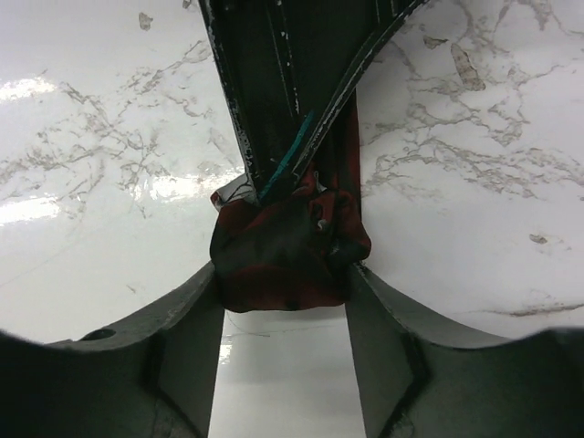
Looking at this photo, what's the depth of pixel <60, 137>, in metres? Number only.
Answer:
0.19
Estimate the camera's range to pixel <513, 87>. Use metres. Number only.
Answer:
0.17
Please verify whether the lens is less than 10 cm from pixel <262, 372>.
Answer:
no
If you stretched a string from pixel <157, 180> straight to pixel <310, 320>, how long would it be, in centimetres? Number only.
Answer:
10
